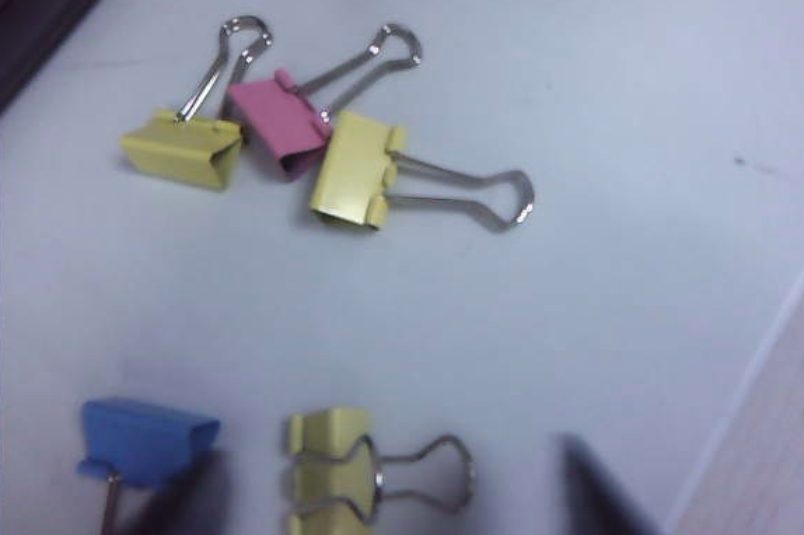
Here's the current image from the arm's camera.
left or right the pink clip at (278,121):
left
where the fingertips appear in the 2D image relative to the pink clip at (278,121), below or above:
below
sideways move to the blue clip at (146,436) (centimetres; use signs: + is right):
-5
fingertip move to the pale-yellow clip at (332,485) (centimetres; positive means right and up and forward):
[-1, -3, 2]
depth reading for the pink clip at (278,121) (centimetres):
15
